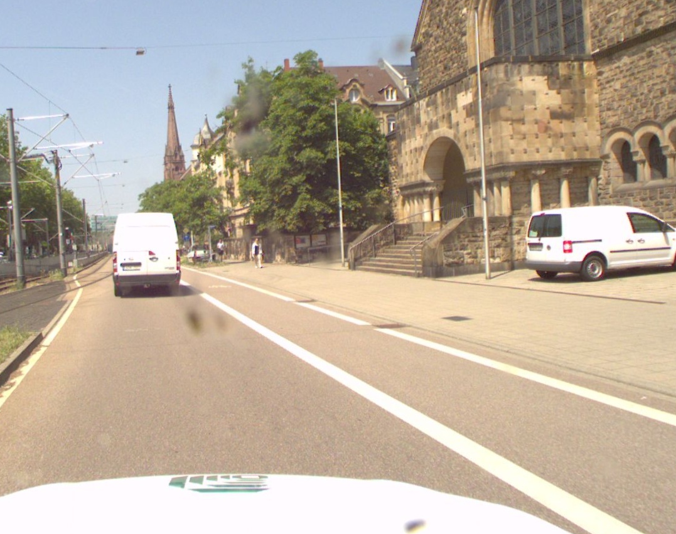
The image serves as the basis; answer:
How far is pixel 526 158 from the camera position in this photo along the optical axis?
2125 cm

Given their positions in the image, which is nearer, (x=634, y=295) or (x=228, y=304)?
(x=634, y=295)

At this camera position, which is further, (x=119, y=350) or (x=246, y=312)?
(x=246, y=312)

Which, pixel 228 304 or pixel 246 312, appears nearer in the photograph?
pixel 246 312

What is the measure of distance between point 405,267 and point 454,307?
9.59 meters

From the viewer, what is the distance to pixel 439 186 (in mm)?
26068

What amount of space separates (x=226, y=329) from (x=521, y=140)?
46.0 feet

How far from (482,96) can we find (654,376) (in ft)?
42.3

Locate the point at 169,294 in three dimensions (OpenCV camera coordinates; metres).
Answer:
(-4.98, 0.81, 17.18)

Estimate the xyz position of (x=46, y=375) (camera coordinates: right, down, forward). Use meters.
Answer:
(-3.52, 1.30, 6.81)

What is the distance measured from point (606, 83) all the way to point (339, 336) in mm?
16240

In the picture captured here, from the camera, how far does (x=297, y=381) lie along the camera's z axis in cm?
662

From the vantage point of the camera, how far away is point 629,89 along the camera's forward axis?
69.1 feet

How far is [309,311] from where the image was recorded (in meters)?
13.2

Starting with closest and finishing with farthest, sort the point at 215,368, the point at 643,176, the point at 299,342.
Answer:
the point at 215,368 < the point at 299,342 < the point at 643,176

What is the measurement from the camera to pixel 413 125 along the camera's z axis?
85.8 feet

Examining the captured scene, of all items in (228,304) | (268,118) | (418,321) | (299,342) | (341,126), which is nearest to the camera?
(299,342)

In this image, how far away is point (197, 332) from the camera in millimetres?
10205

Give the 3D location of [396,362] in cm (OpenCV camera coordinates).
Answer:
(61, 115, 783)

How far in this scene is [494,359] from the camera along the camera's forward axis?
8.11m

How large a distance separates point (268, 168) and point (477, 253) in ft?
53.5

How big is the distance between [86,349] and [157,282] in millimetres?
8510

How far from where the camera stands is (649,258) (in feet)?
55.7
